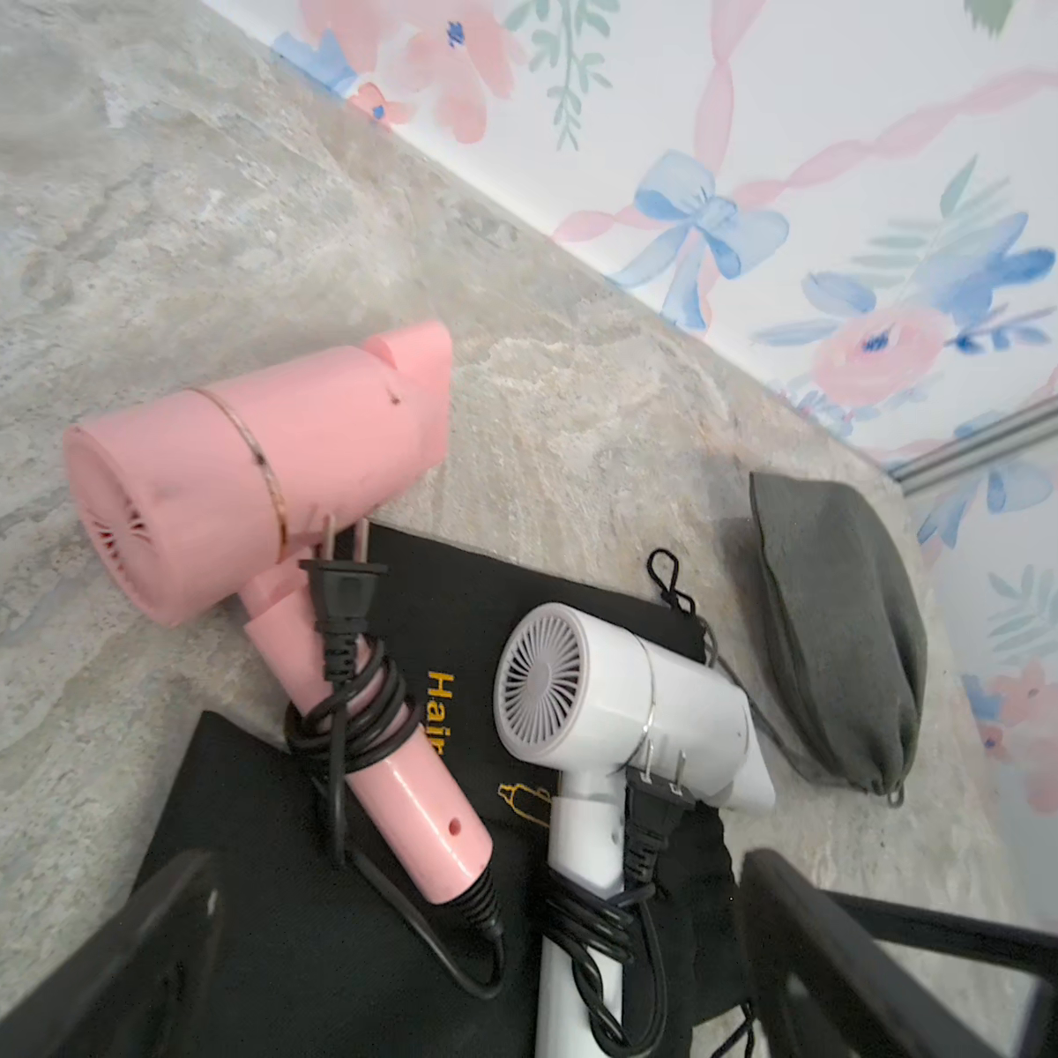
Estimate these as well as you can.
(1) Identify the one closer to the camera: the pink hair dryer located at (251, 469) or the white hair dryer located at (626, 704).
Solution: The pink hair dryer
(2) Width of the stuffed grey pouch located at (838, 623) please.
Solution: 4.9 in
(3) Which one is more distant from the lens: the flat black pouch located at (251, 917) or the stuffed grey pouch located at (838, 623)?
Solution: The stuffed grey pouch
